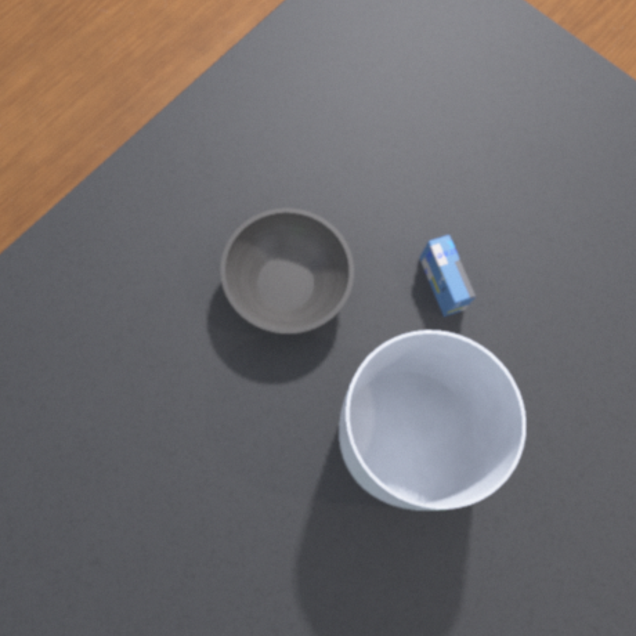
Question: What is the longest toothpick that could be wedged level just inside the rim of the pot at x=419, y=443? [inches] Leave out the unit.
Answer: 5

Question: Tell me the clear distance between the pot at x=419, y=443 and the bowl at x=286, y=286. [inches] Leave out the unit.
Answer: 2

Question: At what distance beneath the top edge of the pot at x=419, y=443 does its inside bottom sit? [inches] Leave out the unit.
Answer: 4

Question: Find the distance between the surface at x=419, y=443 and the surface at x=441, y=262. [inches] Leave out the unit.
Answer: 6

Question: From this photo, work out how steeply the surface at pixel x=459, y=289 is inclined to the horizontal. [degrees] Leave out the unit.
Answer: 1

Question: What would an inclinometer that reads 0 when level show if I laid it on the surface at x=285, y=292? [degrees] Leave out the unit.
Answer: 0

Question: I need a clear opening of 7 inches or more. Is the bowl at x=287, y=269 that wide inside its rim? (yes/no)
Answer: no

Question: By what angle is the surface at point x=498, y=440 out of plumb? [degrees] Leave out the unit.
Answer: 3

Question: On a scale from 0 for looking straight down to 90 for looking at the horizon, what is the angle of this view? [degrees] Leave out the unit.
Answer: 18

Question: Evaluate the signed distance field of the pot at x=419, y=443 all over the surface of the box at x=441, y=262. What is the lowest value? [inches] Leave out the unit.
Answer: 2

